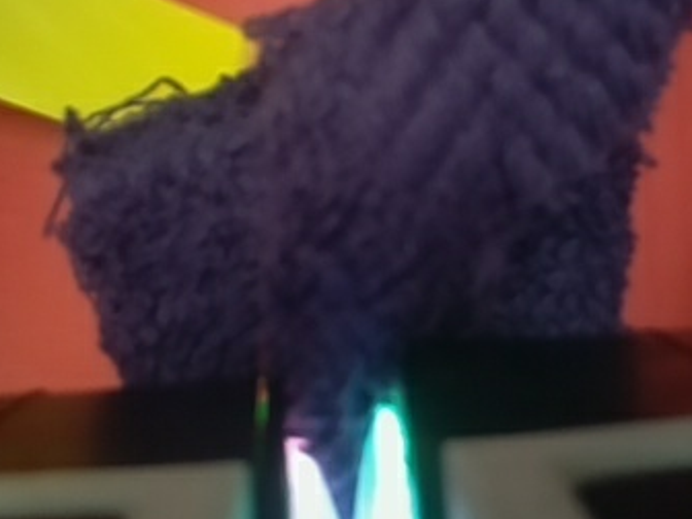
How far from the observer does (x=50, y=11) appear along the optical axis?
0.126m

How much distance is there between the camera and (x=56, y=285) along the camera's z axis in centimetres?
14.3

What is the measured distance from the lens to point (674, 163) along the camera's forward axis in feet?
0.472

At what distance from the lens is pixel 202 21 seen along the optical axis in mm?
129

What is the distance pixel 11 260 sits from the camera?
14.2 centimetres
